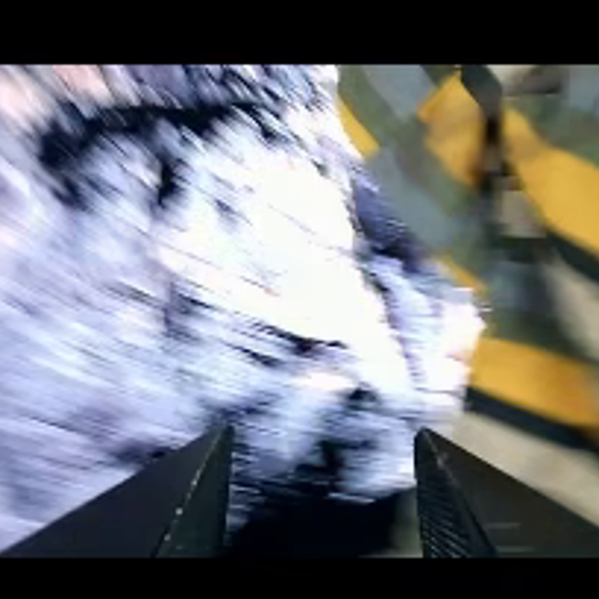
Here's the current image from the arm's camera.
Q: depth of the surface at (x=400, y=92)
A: 0.35 meters
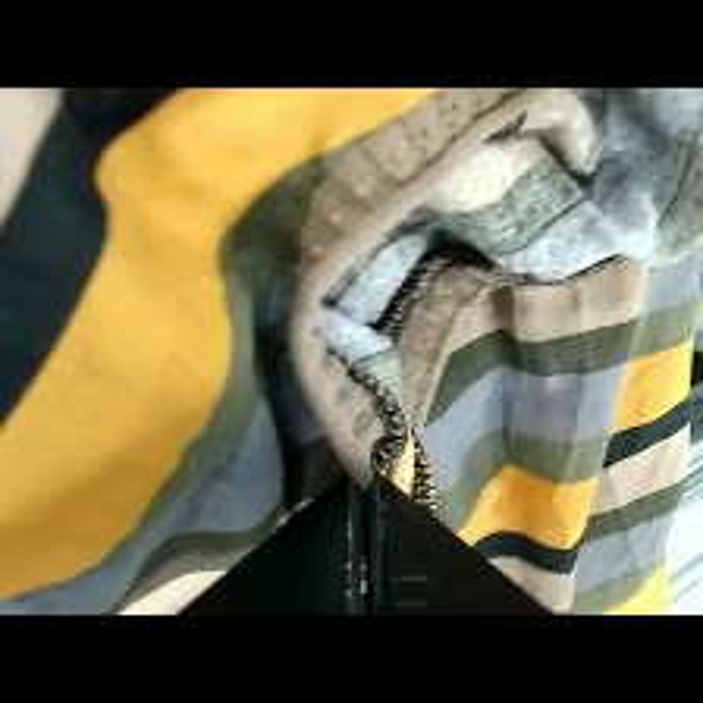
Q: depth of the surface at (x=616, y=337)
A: 0.24 meters
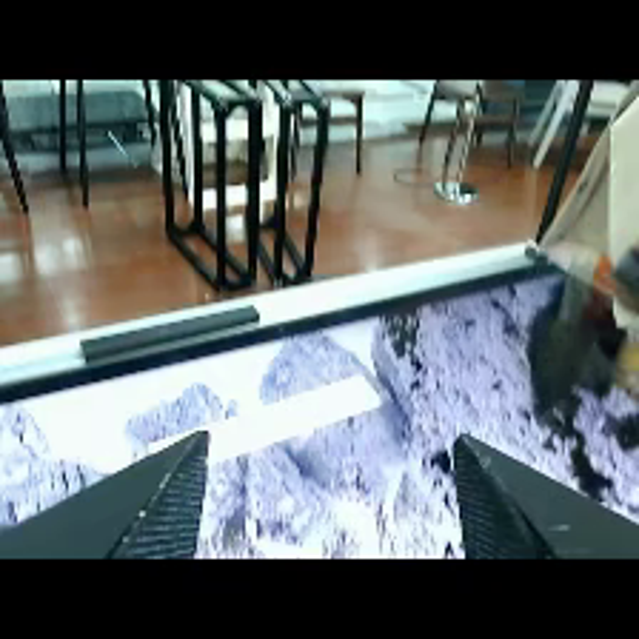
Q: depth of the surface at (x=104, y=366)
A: 0.82 meters
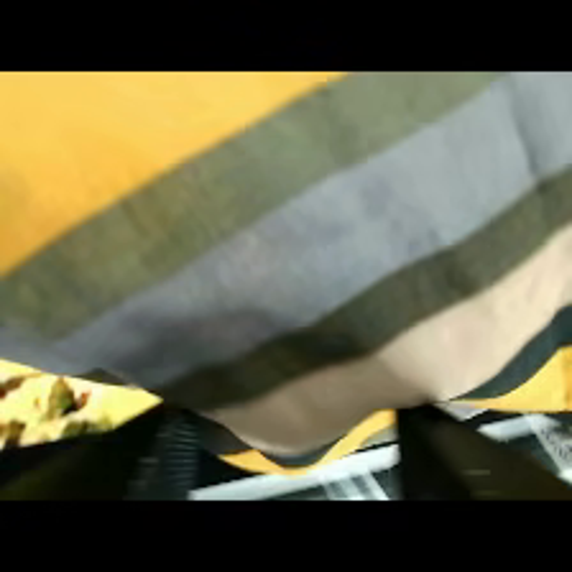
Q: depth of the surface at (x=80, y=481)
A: 0.10 meters
